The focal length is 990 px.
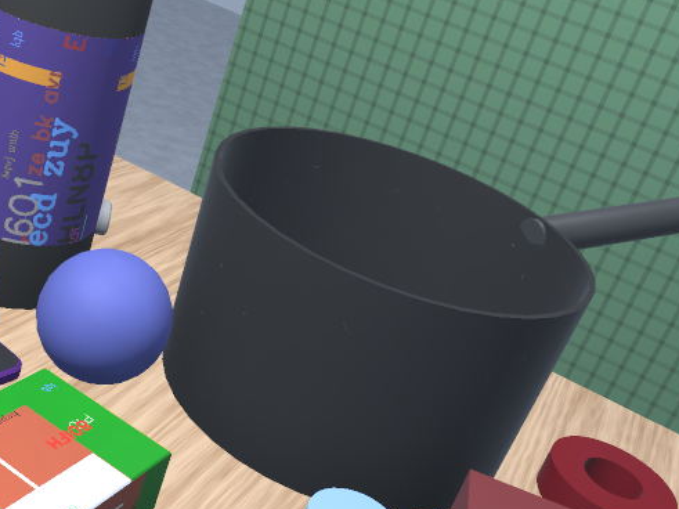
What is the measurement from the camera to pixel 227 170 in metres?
0.53

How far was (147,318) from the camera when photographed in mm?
455

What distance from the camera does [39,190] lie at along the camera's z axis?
487mm

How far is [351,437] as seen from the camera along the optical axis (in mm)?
447

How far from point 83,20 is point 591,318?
621 millimetres

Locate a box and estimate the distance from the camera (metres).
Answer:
[50,483], 0.364 metres

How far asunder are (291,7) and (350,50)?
0.07 metres

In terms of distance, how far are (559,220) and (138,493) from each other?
291 millimetres

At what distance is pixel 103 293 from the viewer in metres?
0.45

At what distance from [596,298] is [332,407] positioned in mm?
543

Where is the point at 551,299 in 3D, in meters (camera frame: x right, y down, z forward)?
(0.112, 0.024, 0.544)

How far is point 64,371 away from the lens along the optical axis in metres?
0.46

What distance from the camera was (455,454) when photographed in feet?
1.53

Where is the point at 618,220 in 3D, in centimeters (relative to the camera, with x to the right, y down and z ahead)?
(15.9, -1.9, 58.6)

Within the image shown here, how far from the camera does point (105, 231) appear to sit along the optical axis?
61.5 cm

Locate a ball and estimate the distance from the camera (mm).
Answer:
(104,316), 444 mm
